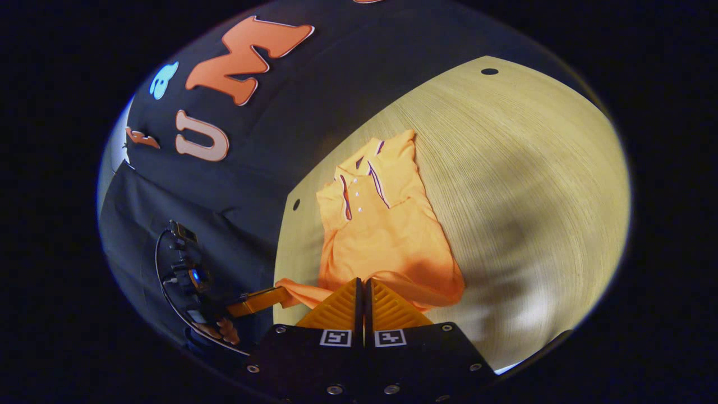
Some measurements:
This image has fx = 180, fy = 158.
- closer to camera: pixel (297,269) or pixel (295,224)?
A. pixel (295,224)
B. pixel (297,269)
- B
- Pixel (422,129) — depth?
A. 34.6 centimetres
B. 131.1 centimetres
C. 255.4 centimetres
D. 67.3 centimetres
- A
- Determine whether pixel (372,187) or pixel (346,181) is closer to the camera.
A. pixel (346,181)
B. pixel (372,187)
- B
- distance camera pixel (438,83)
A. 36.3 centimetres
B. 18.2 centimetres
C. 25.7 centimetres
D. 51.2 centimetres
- A
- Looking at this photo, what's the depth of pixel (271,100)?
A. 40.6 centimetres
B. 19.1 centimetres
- A
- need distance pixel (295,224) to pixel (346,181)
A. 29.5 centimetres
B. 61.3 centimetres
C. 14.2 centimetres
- A
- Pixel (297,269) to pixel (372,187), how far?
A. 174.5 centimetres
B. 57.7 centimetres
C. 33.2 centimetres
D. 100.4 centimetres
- C
